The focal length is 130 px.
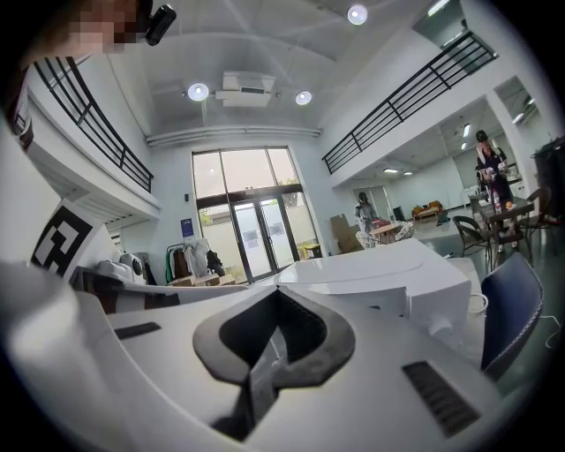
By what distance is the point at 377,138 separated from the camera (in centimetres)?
281.6

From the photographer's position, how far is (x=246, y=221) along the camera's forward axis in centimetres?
384.1

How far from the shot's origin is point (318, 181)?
14.942 ft

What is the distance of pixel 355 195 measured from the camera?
4.798 meters

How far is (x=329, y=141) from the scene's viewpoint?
4.377m

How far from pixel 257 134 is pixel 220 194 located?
2513 millimetres

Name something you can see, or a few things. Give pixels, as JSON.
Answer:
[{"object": "microwave", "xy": [379, 274]}]

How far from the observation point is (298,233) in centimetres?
417.2

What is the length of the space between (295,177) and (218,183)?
2.573 meters

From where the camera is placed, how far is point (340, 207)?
4.566 metres

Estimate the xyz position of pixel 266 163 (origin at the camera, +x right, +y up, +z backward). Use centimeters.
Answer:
(-54.0, 208.9, -438.5)

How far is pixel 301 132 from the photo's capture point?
448.5cm

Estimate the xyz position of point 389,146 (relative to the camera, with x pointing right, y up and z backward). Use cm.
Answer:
(277.7, 198.7, -260.8)

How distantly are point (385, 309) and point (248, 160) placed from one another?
4820mm

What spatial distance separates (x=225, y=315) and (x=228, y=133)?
4982 mm

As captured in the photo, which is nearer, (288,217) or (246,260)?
(246,260)

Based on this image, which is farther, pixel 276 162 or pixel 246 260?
pixel 276 162
